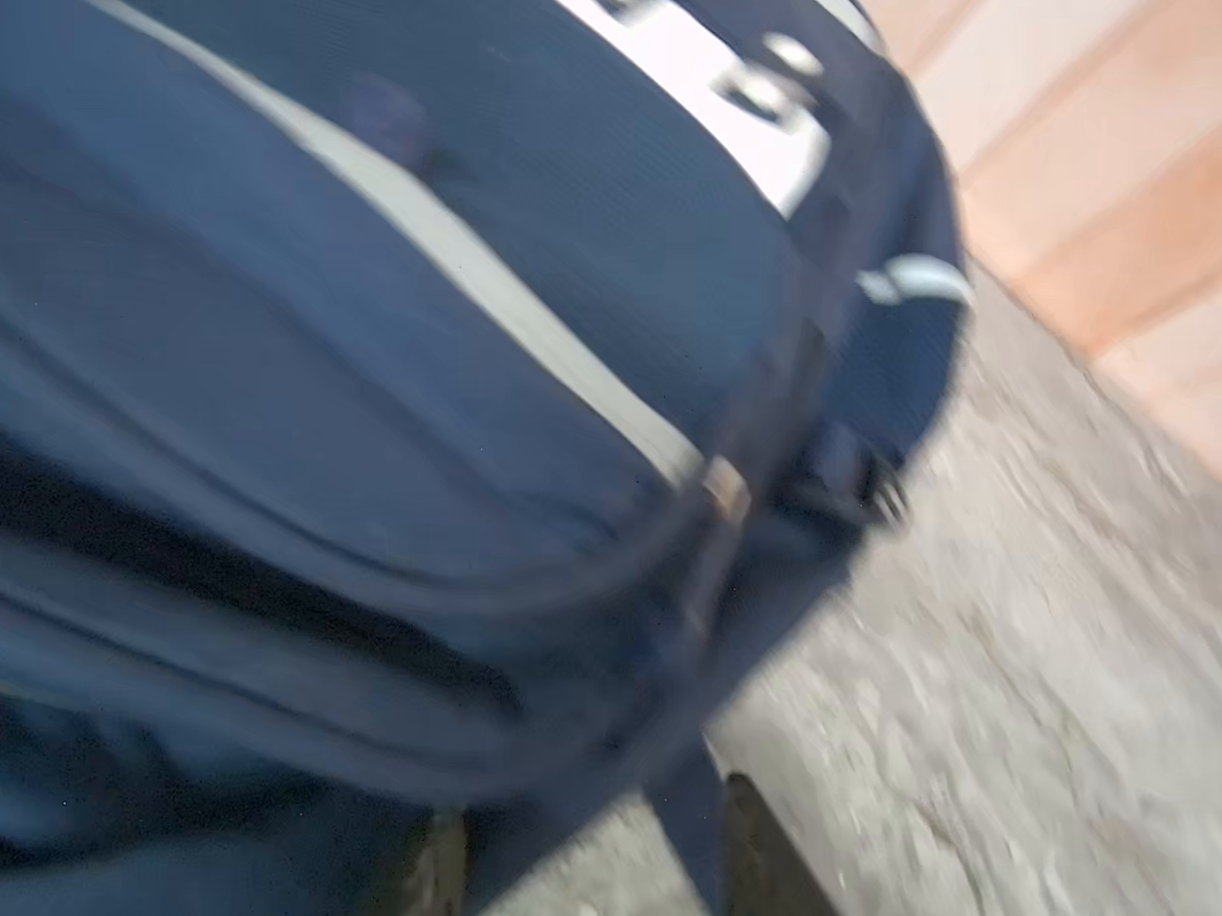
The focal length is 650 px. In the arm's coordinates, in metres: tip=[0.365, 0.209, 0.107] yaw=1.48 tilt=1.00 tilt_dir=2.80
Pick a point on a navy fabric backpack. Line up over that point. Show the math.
Navy fabric backpack: pixel (333, 284)
Spot straight below the gripper: (453, 813)
Error right in the picture ≈ -0.045 m
Error up in the picture ≈ 0.061 m
Picture right, in the arm's axes = (cos(yaw), sin(yaw)) = (cos(1.48), sin(1.48)) = (0.091, 0.996)
Picture up, in the arm's axes = (-sin(yaw), cos(yaw)) = (-0.996, 0.091)
Move = error right × picture right + error up × picture up = -0.045 × (0.091, 0.996) + 0.061 × (-0.996, 0.091) = (-0.065, -0.039) m
Target = tip + move = (0.365, 0.209) + (-0.065, -0.039) = (0.300, 0.170) m
Length of the move = √((-0.065)² + (-0.039)²) = 0.076 m
Lined up before the move (within 0.02 m)? 0.076 ≥ 0.02, so no
